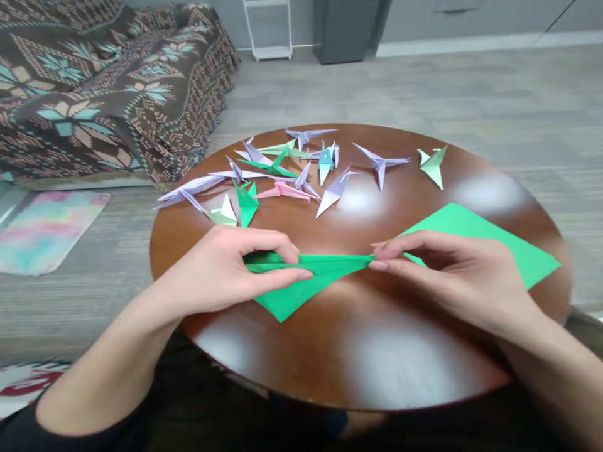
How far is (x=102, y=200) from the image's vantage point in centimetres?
116.5

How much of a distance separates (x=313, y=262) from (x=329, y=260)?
0.01 meters

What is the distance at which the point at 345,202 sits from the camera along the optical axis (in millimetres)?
1225

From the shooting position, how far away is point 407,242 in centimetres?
16.9

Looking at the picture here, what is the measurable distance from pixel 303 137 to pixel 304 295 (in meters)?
0.38

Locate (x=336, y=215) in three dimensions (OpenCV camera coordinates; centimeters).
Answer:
(21.8, -8.8, 125.8)

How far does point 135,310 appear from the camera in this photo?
142mm

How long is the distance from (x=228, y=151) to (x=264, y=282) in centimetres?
38.1

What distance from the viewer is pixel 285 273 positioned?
0.545 feet

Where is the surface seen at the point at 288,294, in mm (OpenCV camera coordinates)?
(-13, 90, 195)

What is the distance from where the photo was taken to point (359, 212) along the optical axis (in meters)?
1.27

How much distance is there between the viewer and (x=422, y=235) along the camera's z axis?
0.537 ft

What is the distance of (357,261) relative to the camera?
18.6 cm

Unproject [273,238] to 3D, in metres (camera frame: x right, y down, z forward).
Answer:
(-0.022, 0.013, 0.158)

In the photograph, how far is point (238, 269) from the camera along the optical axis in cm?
14.6
